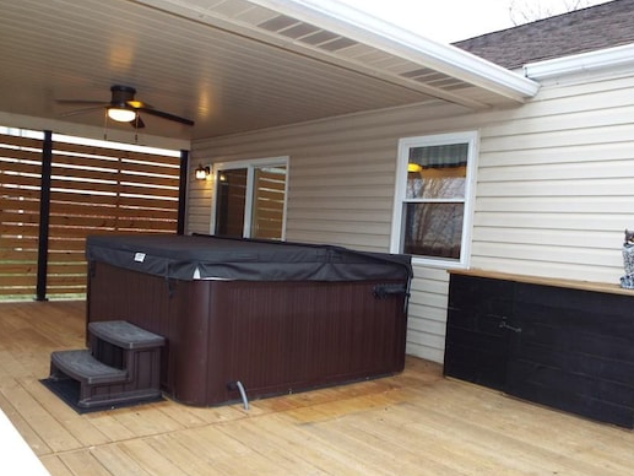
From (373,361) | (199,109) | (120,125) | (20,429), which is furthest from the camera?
(120,125)

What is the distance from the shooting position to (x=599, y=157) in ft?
13.2

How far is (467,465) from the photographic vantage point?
2.82 m

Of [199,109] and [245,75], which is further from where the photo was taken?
[199,109]

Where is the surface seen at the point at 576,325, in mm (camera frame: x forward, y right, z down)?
(3655, 1741, 589)

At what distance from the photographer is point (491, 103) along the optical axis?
460cm

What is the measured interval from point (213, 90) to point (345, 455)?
3.86 m

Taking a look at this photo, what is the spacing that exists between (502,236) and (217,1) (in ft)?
9.63

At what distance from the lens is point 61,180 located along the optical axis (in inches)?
297

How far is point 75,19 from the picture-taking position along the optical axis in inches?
142

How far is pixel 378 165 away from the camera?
570 cm

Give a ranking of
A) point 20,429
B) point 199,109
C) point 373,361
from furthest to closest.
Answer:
point 199,109 > point 373,361 > point 20,429

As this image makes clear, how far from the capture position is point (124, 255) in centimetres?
411

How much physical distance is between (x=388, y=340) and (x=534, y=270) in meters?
1.29

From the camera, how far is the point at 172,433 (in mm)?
2983

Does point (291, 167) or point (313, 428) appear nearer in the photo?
point (313, 428)

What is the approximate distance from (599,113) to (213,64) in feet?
9.86

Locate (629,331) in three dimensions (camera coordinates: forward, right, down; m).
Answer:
(3.42, 1.95, 0.59)

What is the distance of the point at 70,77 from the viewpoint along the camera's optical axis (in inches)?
204

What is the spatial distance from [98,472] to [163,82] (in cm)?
381

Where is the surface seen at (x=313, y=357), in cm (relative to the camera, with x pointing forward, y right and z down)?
(398, -3, 88)

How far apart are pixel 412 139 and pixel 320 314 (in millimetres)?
2244
